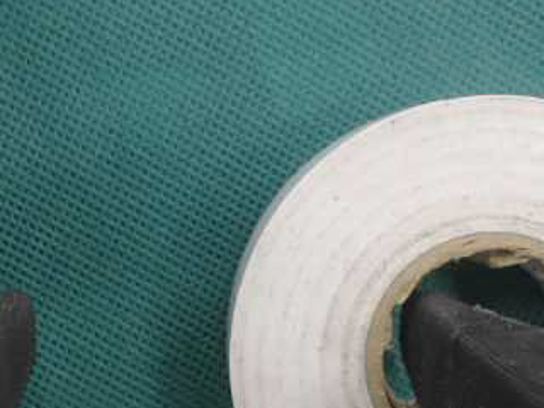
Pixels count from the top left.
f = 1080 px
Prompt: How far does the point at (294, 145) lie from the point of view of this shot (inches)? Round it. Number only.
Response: 7

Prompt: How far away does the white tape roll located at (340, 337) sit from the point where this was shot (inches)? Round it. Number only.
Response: 6

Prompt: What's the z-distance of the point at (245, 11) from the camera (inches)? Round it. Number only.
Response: 7

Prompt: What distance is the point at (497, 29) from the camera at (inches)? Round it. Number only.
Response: 7

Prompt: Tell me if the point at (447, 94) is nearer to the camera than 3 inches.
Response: no

